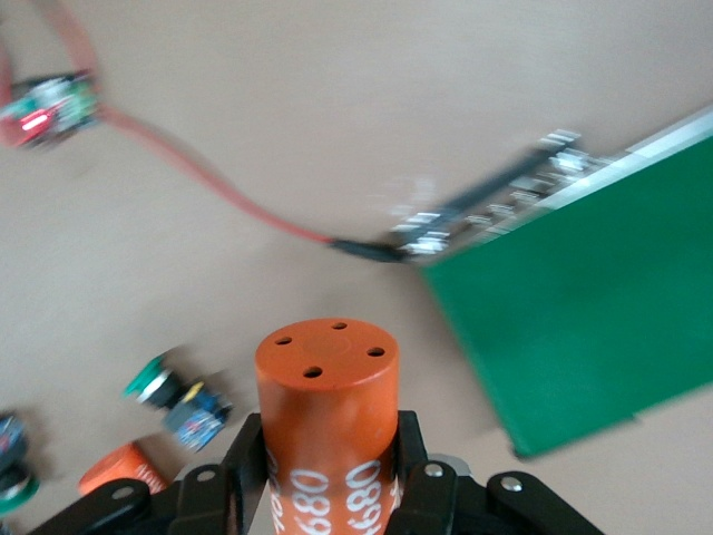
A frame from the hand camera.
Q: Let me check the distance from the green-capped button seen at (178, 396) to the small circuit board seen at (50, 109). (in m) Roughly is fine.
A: About 0.23 m.
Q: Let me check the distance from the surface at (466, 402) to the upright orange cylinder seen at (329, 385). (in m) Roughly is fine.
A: About 0.27 m.
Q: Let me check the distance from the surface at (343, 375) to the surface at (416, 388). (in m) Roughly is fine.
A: About 0.25 m.
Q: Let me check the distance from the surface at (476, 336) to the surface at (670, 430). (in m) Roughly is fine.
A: About 0.22 m.
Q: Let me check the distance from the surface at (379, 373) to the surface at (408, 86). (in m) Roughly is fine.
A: About 0.23 m.
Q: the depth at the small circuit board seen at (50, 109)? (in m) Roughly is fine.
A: About 0.30 m from the camera.
